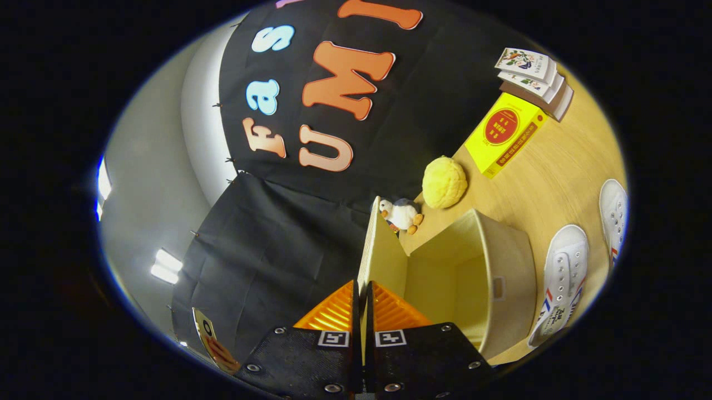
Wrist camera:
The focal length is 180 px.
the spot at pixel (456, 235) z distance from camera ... 275mm
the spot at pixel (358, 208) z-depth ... 1213mm
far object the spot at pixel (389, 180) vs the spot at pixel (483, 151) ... the spot at pixel (389, 180)
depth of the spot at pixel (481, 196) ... 413mm
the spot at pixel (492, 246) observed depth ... 175mm
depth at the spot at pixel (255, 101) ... 640mm
